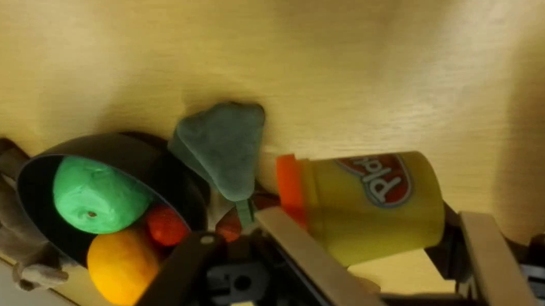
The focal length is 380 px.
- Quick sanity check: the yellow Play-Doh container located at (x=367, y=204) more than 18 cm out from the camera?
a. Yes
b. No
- b
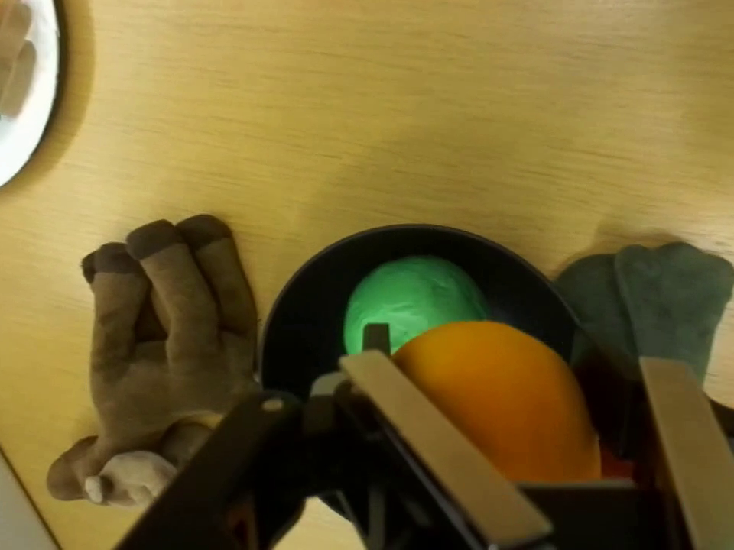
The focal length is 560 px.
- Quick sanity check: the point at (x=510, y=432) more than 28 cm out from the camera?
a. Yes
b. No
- b
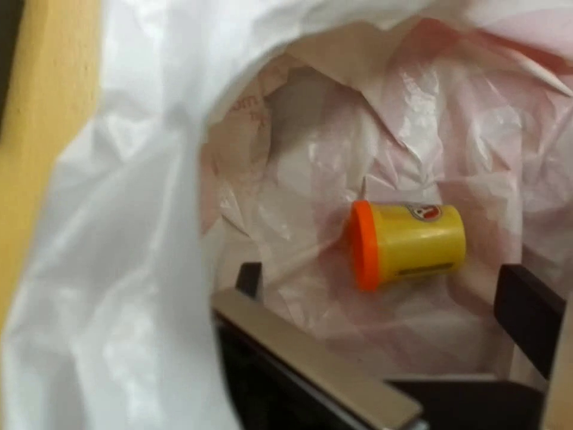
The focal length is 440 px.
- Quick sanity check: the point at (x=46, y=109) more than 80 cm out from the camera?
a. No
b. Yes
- a
